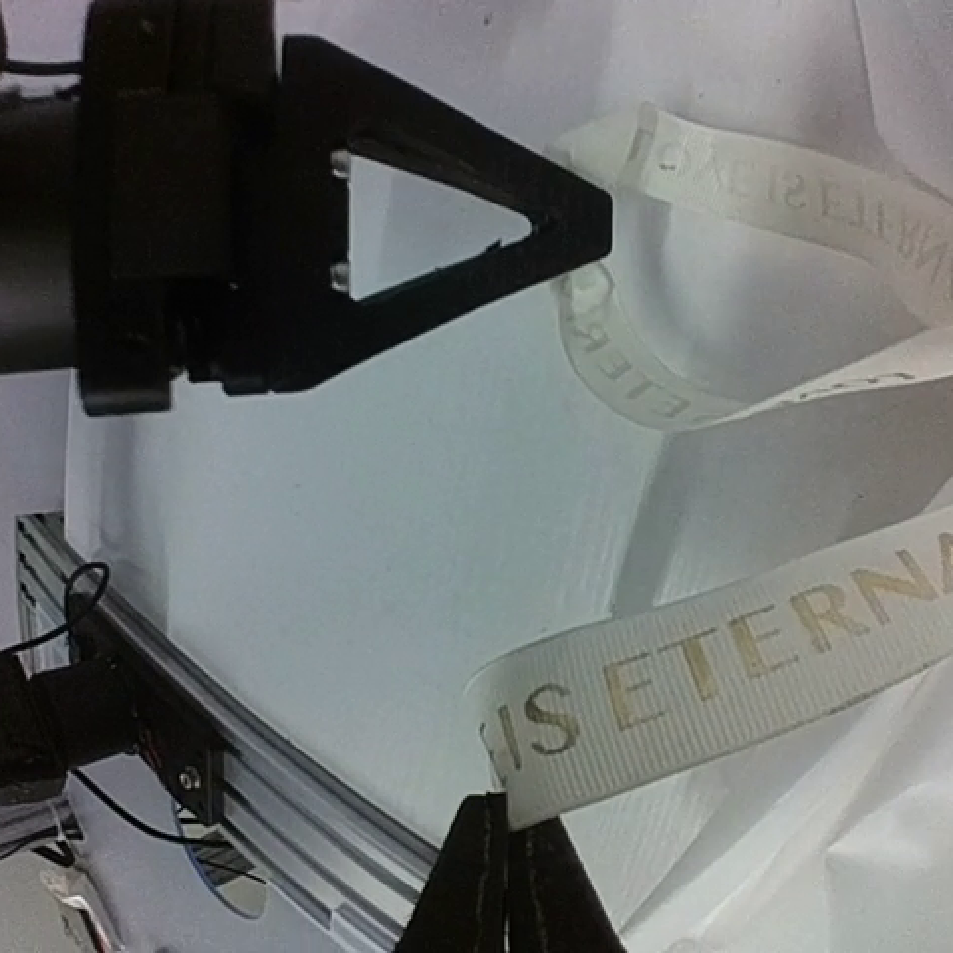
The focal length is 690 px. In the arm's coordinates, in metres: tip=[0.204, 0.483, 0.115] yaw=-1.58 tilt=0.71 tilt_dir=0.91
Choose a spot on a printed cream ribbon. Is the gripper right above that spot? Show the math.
Printed cream ribbon: at (612, 705)
Spot straight below the gripper: (735, 631)
Offset right in the image: about 0.012 m (as if seen from straight overhead; perspective puts the point's pixel left of the landing spot)
Offset up in the image: about 0.020 m (as if seen from straight overhead; perspective puts the point's pixel below the landing spot)
Image right, in the arm's axes = (cos(yaw), sin(yaw)) = (cos(-1.58), sin(-1.58)) = (-0.009, -1.000)
Image up, in the arm's axes = (-sin(yaw), cos(yaw)) = (1.000, -0.009)
Move = offset right * image right + offset up * image up = 0.012 * (-0.009, -1.000) + 0.020 * (1.000, -0.009) = (0.020, -0.012) m
Goal = tip + move = (0.204, 0.483) + (0.020, -0.012) = (0.224, 0.471) m
Length of the move = sqrt(0.020^2 + (-0.012)^2) = 0.023 m
Lined up (within 0.02 m)? 0.023 >= 0.02, so no
